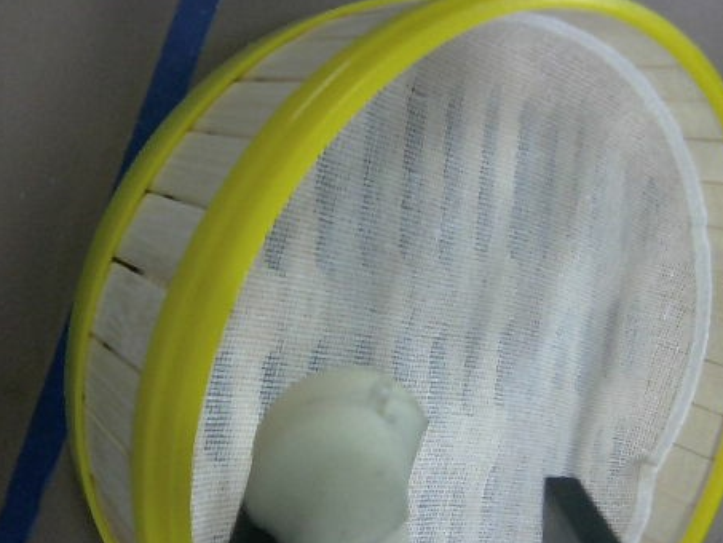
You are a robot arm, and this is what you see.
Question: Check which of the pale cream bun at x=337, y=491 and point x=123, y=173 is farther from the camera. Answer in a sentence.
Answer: Ranking the pale cream bun at x=337, y=491 and point x=123, y=173 by depth, the farther comes out as point x=123, y=173.

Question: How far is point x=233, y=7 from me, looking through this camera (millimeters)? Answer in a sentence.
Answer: In camera coordinates, point x=233, y=7 has a depth of 198 mm.

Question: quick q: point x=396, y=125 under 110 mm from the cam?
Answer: no

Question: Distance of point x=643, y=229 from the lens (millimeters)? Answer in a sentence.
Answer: The range from the camera to point x=643, y=229 is 264 mm.

